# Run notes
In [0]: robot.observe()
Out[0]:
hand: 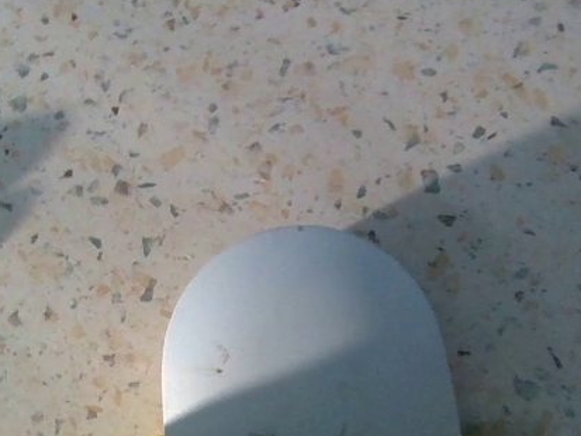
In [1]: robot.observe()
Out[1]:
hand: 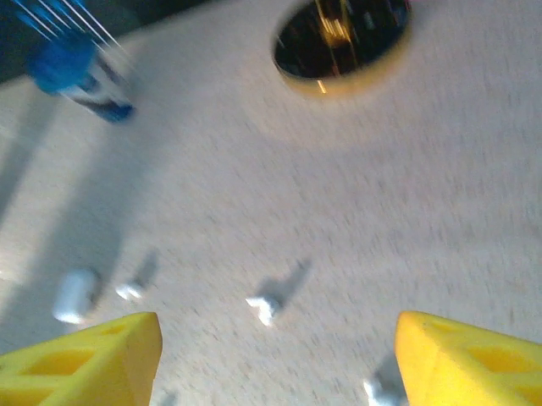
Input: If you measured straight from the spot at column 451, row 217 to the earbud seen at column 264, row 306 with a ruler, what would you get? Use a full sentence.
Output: The straight-line distance between the spot at column 451, row 217 and the earbud seen at column 264, row 306 is 0.173 m.
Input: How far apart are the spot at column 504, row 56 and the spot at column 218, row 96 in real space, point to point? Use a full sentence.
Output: Taking depth into account, the spot at column 504, row 56 and the spot at column 218, row 96 are 0.308 m apart.
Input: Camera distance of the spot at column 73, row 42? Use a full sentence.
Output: The spot at column 73, row 42 appears at a camera distance of 0.412 m.
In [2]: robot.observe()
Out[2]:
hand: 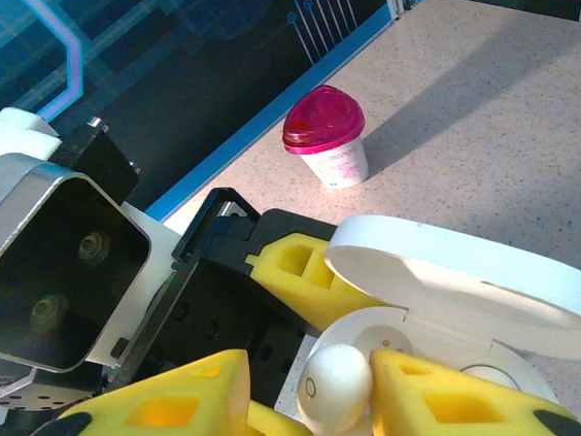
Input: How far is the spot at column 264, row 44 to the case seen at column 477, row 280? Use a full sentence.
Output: The distance from the spot at column 264, row 44 to the case seen at column 477, row 280 is 0.678 m.
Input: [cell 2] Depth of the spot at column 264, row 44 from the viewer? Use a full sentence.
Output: In camera coordinates, the spot at column 264, row 44 has a depth of 0.671 m.
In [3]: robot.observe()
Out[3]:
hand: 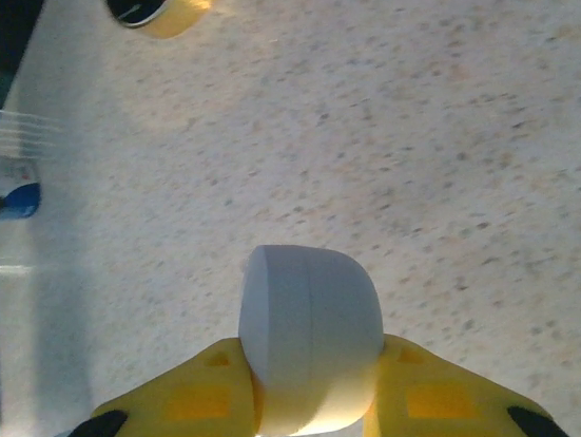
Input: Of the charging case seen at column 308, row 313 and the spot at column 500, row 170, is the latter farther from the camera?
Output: Yes
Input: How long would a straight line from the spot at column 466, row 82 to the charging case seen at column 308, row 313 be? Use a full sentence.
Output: From the spot at column 466, row 82 to the charging case seen at column 308, row 313 it is 0.105 m.
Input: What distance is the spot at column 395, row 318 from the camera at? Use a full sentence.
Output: The distance between the lens and the spot at column 395, row 318 is 0.156 m.
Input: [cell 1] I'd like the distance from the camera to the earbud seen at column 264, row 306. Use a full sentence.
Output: The earbud seen at column 264, row 306 is at a depth of 0.288 m.
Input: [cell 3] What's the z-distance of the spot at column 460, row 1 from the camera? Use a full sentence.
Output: In camera coordinates, the spot at column 460, row 1 has a depth of 0.140 m.
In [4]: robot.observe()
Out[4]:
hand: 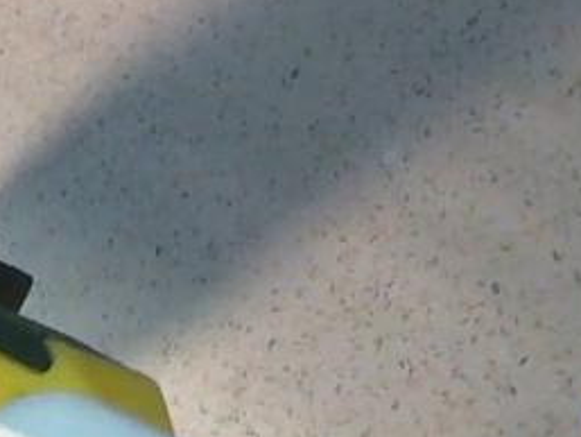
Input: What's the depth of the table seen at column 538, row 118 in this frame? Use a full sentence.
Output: The table seen at column 538, row 118 is at a depth of 0.370 m.
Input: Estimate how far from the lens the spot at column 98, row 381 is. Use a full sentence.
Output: From the viewpoint of this photo, the spot at column 98, row 381 is 0.150 m away.
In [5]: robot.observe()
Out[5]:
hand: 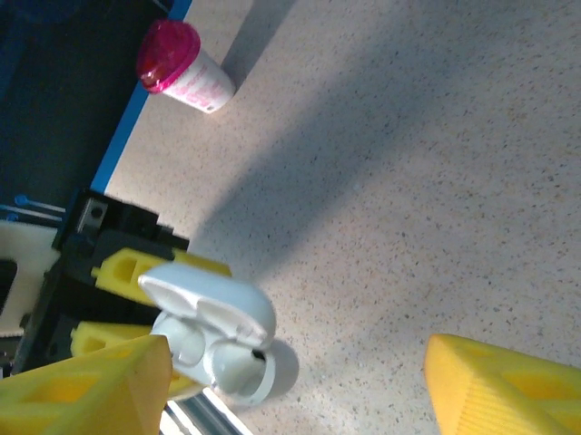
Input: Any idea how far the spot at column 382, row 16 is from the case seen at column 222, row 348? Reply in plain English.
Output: Straight-line distance, the spot at column 382, row 16 to the case seen at column 222, row 348: 0.417 m.
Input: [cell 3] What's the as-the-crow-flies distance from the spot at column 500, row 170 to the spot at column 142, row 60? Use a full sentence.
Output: The vector from the spot at column 500, row 170 to the spot at column 142, row 60 has a length of 0.259 m.
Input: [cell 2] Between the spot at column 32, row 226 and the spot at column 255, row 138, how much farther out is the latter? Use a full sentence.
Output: The depth of the spot at column 255, row 138 minus the depth of the spot at column 32, row 226 comes out to 0.604 m.
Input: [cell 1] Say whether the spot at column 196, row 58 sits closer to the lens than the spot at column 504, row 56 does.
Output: No
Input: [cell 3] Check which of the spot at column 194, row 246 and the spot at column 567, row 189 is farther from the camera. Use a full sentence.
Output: Of the spot at column 194, row 246 and the spot at column 567, row 189, the more distant from the viewpoint is the spot at column 194, row 246.
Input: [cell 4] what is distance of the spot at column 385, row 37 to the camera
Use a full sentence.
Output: The image puts the spot at column 385, row 37 at a depth of 0.405 m.
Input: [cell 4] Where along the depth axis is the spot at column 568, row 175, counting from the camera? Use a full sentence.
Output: The distance from the camera to the spot at column 568, row 175 is 0.360 m.
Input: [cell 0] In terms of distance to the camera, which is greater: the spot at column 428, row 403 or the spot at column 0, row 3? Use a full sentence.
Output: Of the spot at column 428, row 403 and the spot at column 0, row 3, the camera is farther from the spot at column 0, row 3.
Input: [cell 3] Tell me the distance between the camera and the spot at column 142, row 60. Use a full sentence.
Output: Looking through the camera, the spot at column 142, row 60 is about 0.296 m away.
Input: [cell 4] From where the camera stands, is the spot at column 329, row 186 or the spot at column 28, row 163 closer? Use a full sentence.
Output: In the depth comparison of the spot at column 329, row 186 and the spot at column 28, row 163, the closer one is the spot at column 329, row 186.
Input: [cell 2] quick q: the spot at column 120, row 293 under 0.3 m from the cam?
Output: Yes
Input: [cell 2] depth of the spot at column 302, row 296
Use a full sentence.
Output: The spot at column 302, row 296 is at a depth of 0.121 m.
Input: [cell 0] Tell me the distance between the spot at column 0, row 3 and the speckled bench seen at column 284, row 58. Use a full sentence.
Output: The distance from the spot at column 0, row 3 to the speckled bench seen at column 284, row 58 is 0.062 m.
